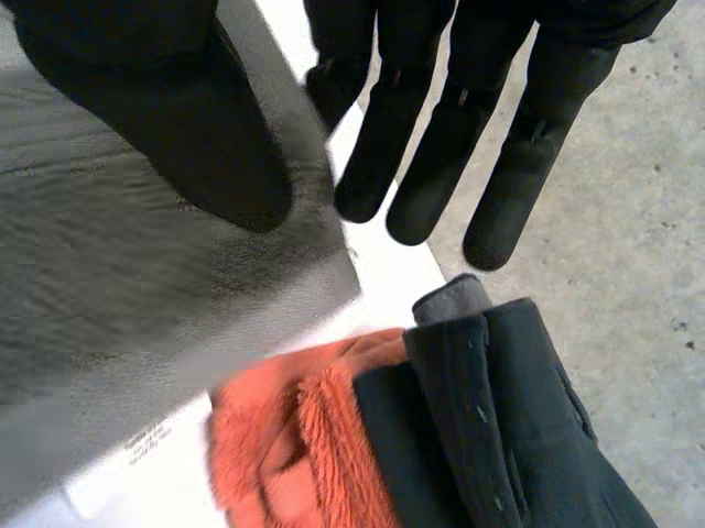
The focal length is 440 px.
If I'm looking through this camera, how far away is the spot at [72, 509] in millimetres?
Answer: ~112 millimeters
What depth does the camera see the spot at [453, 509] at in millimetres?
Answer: ~132 millimeters
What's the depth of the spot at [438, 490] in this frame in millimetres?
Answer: ~135 millimeters
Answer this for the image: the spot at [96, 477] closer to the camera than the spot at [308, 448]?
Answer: yes
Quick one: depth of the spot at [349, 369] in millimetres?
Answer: ~163 millimeters
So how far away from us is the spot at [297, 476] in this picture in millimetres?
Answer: ~147 millimeters
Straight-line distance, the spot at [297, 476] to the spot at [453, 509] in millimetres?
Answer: ~52 millimeters
